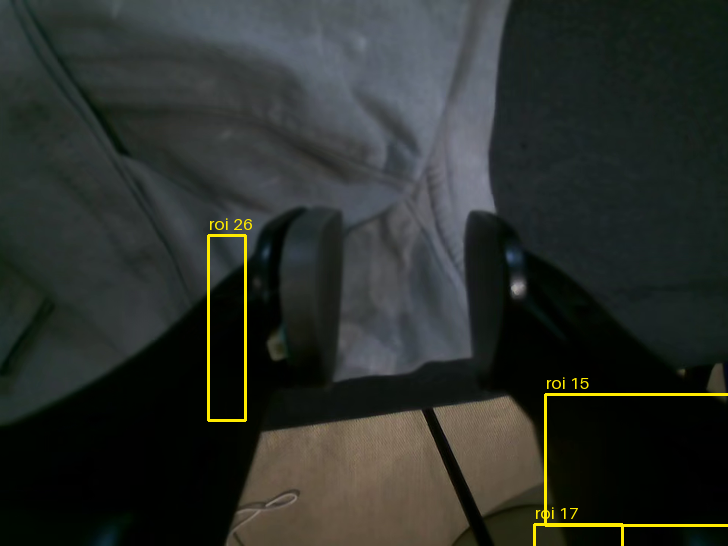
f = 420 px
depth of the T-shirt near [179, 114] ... 15 cm.
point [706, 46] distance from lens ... 17 cm.
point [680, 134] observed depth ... 19 cm.
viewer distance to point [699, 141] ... 19 cm.
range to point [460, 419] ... 112 cm.
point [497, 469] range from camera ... 119 cm.
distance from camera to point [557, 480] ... 7 cm.
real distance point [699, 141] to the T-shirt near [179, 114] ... 23 cm.
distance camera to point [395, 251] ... 17 cm.
